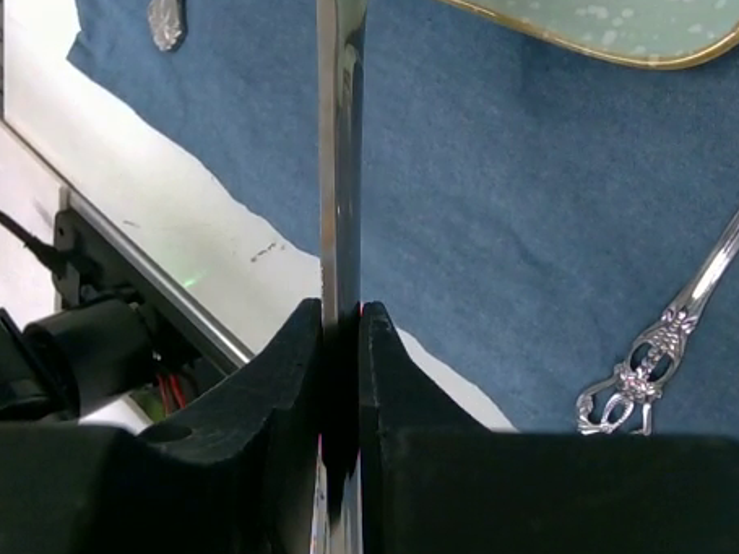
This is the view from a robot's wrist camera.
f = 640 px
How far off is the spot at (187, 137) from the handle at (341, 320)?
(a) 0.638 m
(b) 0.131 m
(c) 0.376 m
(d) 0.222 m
d
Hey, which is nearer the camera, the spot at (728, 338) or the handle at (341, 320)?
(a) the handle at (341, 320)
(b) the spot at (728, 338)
a
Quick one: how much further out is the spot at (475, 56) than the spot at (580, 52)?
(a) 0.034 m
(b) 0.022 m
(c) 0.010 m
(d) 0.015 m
a
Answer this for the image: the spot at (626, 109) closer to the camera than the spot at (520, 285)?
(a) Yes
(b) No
a
